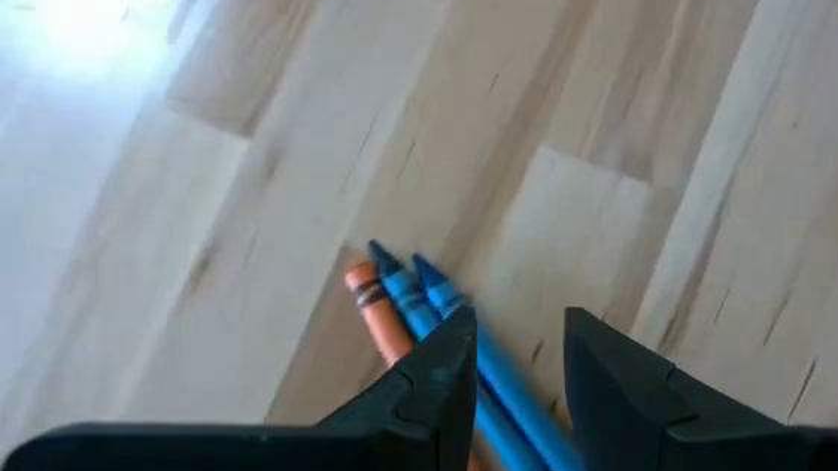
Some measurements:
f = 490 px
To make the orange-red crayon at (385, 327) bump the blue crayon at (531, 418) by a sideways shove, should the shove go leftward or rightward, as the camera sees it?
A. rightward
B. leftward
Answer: A.
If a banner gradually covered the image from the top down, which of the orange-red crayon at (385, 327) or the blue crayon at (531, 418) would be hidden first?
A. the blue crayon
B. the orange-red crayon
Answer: B.
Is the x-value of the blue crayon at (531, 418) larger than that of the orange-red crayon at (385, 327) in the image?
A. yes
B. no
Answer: A.
